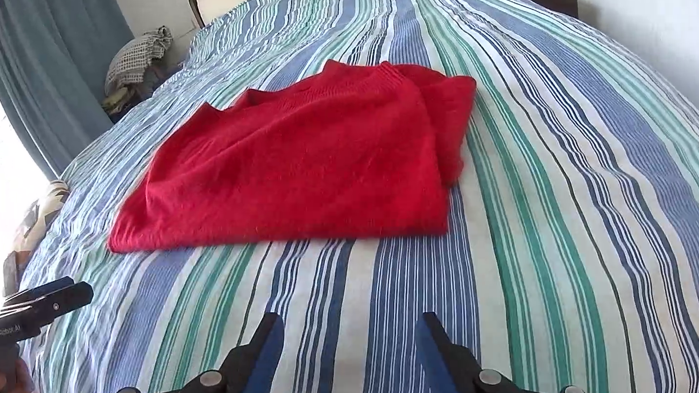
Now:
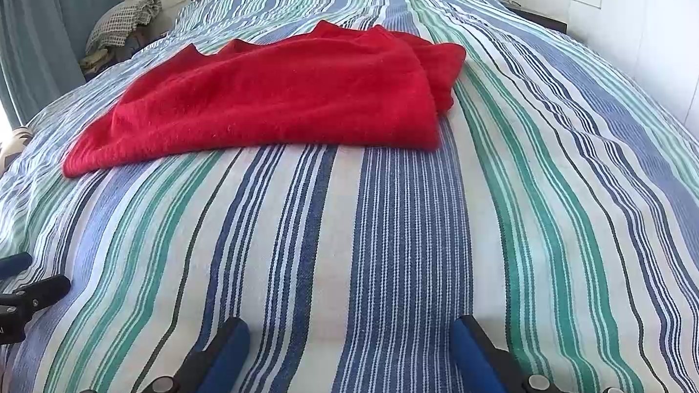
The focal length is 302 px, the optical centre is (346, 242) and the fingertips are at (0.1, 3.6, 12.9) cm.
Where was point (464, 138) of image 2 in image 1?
[475, 210]
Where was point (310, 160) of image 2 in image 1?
[330, 255]
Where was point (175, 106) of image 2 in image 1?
[203, 192]
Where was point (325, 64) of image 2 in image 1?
[336, 137]
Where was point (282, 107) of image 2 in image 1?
[301, 201]
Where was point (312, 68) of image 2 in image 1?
[323, 145]
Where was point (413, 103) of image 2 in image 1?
[422, 187]
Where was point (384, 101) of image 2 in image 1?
[394, 187]
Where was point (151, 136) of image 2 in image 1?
[187, 228]
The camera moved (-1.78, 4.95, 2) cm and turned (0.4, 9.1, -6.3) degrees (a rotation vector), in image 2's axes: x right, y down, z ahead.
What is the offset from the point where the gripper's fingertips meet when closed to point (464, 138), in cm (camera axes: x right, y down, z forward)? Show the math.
Same point in image 1: (475, 210)
Lens distortion: too large to triangulate
Depth by eye ≈ 15.9 cm
Right of the camera ≈ 6.9 cm
Down from the camera ≈ -6.1 cm
Offset = (right, down, depth) − fingertips = (6.9, -6.1, 15.9) − (0.1, 3.6, 12.9) = (6.8, -9.7, 3.0) cm
Is that point where the fingertips would close? no
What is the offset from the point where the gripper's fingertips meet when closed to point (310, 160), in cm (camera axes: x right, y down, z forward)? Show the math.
Same point in image 1: (330, 255)
Lens distortion: small
Without the rotation = (330, 255) rotated by (-0.4, -9.1, 6.3) degrees = (280, 253)
Shift in y = 253 − 160 = 93 px
Pixels from centre = 253 − 242 = 11 px
Depth = (focal length × move down − pixels from centre × move ahead) / shift = (302 × 4.95 − 11 × 2) / 93 = (1494.9 − 22) / 93 = 1472.9 / 93 = 15.8 cm
Right of the camera = (x − centre x) × depth / focal length = (310 − 346) × 15.8 / 302 = -1.9 cm
Down from the camera = (y − centre y) × depth / focal length = (160 − 242) × 15.8 / 302 = -4.3 cm
Offset = (right, down, depth) − fingertips = (-1.9, -4.3, 15.8) − (0.1, 3.6, 12.9) = (-2.0, -7.9, 2.9) cm
Is that point where the fingertips would close? no
